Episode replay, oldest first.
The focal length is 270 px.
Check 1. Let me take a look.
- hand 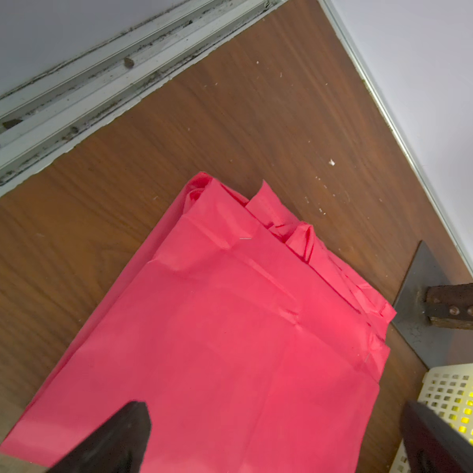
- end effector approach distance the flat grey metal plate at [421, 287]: 11.0 inches
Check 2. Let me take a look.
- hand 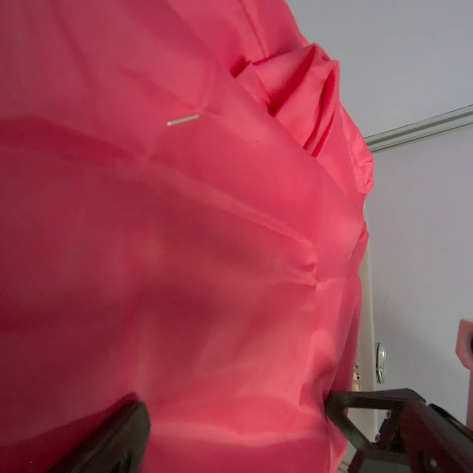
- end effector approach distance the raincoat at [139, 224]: 0.9 inches
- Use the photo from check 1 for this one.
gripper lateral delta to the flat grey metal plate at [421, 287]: 9.2 inches right
